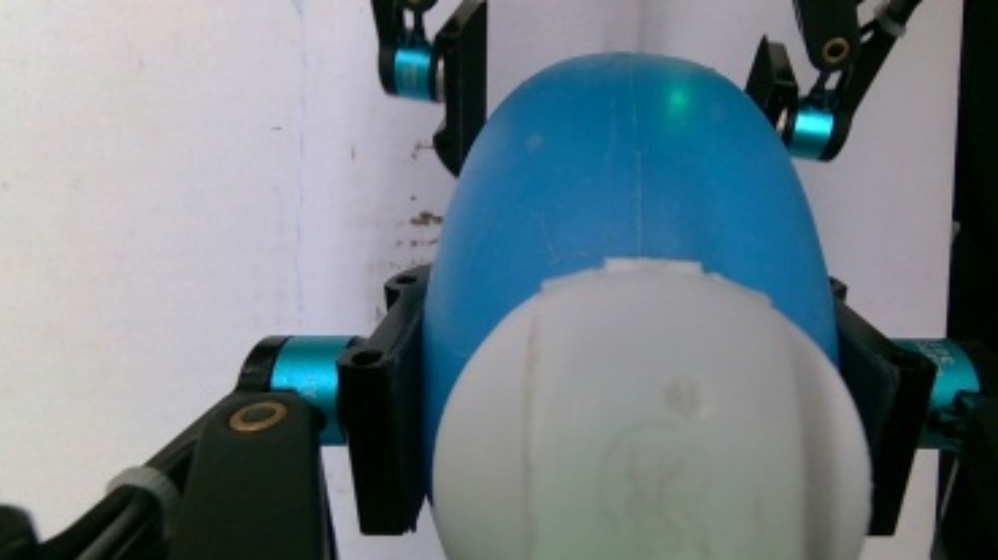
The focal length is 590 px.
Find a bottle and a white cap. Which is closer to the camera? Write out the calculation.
Bottle: pixel (634, 185), depth ~ 7.7 cm
White cap: pixel (645, 445), depth ~ 5.5 cm
Depths: 5.5 < 7.7
Closer to the camera: white cap
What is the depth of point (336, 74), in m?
0.276
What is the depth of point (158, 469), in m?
0.070
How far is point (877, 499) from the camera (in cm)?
8.3
